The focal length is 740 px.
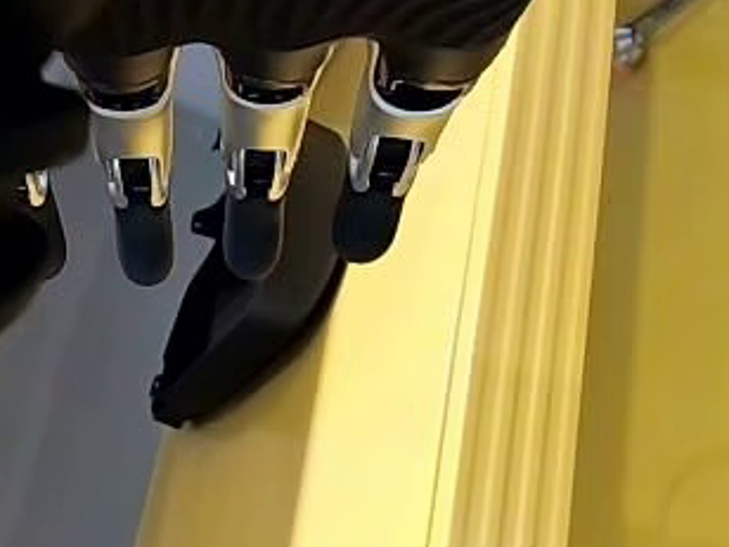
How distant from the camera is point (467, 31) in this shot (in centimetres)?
10.1

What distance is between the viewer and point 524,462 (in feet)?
0.625

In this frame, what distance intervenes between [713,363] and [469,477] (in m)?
0.372

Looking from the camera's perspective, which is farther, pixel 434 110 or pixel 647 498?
pixel 647 498

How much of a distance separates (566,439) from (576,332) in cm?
2.9

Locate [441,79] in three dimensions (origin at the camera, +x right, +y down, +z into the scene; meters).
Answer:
(0.011, -0.029, 0.127)

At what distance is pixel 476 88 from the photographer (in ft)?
0.814

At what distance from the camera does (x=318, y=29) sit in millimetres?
93

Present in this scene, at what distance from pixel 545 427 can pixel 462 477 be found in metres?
0.028

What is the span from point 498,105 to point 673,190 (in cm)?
39.4

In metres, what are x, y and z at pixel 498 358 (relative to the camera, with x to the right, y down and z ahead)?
(0.033, 0.022, 0.198)

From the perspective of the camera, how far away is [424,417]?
20.3 cm

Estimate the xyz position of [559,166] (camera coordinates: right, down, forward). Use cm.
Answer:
(5.2, -2.8, 22.9)

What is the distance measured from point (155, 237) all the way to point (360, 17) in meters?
0.091

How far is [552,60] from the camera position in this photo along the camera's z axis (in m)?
0.242

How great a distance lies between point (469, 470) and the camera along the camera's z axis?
0.184 m

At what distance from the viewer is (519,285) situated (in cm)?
20.9

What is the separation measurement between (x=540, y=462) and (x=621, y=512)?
0.368 m

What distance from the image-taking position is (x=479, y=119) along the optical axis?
0.783 feet
